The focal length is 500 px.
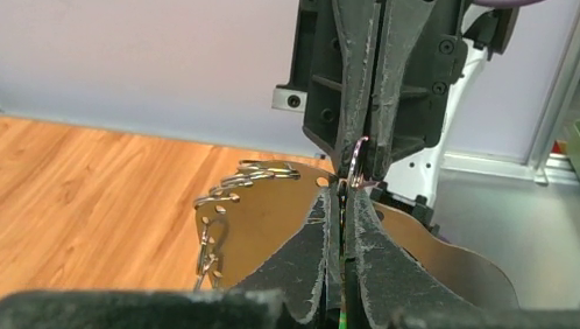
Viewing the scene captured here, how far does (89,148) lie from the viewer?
2.833ft

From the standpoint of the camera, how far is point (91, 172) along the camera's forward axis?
2.679ft

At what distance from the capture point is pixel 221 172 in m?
0.823

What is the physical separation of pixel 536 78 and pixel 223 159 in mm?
525

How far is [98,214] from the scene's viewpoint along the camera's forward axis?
746 mm

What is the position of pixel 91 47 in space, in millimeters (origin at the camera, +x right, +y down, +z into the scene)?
(-336, -201, 891)

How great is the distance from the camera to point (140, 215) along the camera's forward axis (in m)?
0.744

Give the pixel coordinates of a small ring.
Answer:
[355, 169]

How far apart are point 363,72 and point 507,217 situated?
675 mm

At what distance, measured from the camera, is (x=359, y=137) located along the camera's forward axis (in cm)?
15.6

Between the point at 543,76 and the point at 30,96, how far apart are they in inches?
35.74

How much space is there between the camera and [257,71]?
2.819 ft

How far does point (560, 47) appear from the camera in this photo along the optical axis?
72.1 cm

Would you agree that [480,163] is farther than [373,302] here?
Yes

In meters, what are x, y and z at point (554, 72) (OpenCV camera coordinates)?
(0.419, -0.145, 0.748)

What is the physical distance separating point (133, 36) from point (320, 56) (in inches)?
28.78

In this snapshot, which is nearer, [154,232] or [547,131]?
[154,232]

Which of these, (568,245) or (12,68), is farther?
(12,68)
